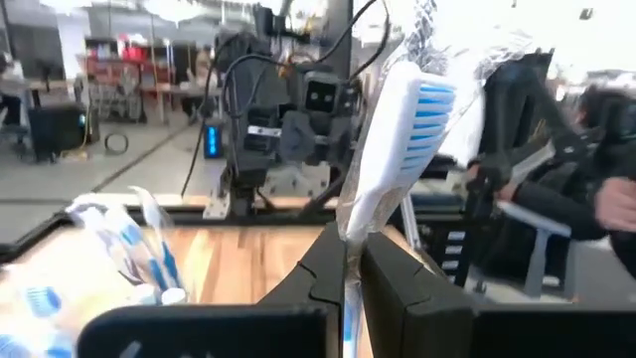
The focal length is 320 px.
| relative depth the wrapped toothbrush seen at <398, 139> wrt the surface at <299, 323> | 4.6 centimetres |
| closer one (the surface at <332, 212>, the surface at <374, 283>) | the surface at <374, 283> |
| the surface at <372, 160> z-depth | 8.6 centimetres |
